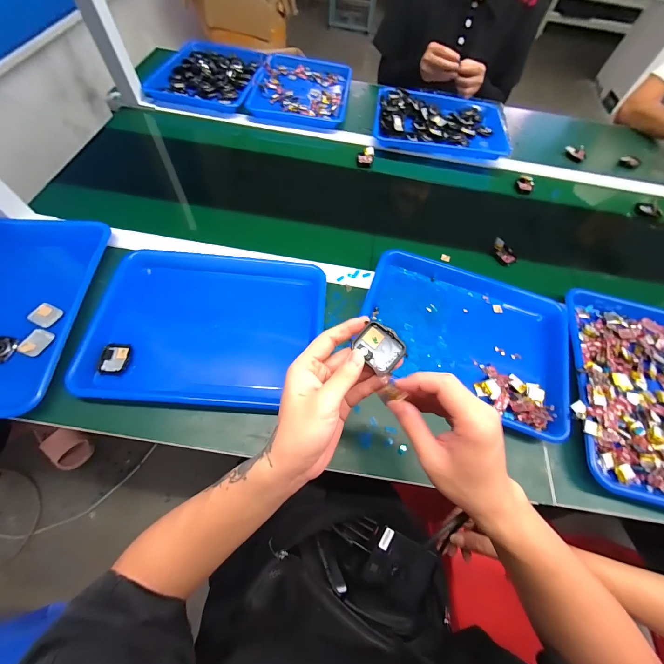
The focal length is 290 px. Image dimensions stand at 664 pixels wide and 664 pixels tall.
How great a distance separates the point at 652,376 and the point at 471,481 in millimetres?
476

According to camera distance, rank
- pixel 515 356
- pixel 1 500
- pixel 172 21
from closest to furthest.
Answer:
pixel 515 356 → pixel 1 500 → pixel 172 21

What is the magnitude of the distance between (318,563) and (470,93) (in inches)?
42.47

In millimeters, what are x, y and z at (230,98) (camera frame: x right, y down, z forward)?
(-255, -588, 738)

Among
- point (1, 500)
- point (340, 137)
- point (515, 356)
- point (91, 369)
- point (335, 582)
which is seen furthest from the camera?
point (1, 500)

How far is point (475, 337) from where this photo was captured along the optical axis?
0.49 metres

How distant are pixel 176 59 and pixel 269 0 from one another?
3.483ft

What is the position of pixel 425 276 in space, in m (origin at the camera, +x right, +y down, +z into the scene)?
(0.170, -0.101, 0.533)

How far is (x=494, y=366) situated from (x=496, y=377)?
0.88 inches

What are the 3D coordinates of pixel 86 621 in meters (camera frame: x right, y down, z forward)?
(-0.203, 0.240, 0.242)

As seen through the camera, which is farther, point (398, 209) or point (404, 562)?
point (398, 209)

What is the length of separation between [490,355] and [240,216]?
3.857ft

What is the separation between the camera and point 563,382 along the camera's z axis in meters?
0.44

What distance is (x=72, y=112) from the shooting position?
116.2cm

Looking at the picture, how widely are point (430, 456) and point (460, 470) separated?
24 millimetres

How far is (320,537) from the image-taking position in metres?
0.40

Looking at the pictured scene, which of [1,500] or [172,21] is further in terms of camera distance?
[172,21]

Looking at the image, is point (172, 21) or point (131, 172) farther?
point (172, 21)

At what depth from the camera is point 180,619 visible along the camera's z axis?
0.29m

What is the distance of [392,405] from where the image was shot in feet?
0.87

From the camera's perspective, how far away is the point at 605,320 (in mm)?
514

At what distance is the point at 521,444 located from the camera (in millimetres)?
441

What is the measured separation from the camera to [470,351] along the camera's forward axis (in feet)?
1.57
